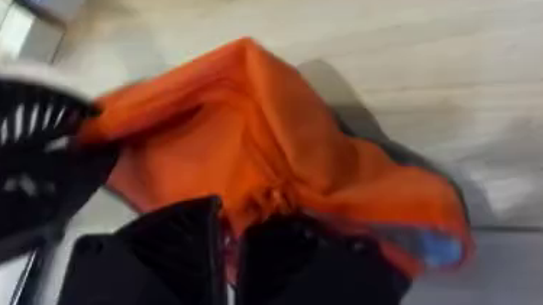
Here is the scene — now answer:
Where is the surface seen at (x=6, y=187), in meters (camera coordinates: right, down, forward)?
(-0.107, 0.014, 0.204)

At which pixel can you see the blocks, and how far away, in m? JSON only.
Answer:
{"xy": [15, 5], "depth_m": 0.363}

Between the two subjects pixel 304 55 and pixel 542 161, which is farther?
pixel 304 55

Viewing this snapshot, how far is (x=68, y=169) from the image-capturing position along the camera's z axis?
0.227 meters

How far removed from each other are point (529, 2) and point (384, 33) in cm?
6.4

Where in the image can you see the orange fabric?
[259, 145]

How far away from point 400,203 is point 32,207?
14.7cm

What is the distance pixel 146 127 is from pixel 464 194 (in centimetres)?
14.9

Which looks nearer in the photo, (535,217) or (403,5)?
(535,217)

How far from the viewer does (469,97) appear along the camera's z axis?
255 mm

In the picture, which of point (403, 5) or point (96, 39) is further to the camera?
point (96, 39)

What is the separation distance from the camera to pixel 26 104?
224 mm

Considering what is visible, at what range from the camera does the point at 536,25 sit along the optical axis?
24.7 cm

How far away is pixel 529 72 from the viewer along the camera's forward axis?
0.246m

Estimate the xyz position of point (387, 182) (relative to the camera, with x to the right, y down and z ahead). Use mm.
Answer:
(44, 12, 209)

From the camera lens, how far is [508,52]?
251mm

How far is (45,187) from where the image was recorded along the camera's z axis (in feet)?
0.715

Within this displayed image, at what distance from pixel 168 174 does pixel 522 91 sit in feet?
0.536

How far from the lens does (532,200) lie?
239mm
